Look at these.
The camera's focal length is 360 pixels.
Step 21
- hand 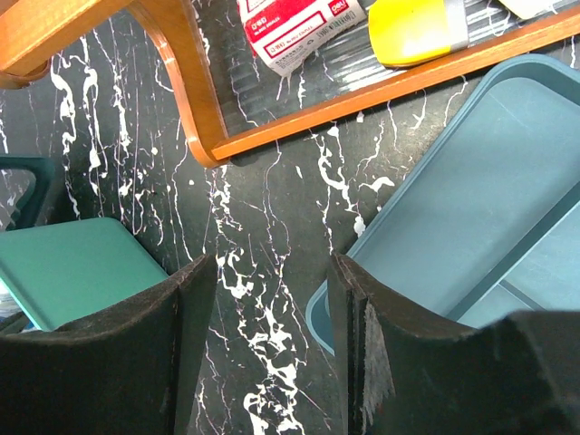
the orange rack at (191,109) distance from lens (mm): 253
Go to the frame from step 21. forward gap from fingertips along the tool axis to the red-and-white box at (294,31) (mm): 147
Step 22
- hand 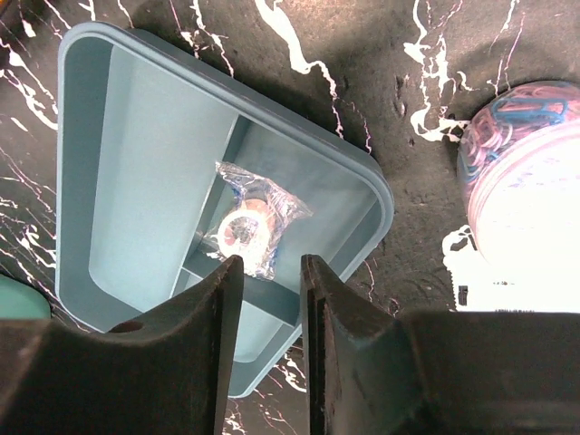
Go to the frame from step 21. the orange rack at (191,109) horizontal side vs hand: left
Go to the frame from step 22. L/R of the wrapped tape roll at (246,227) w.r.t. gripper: left
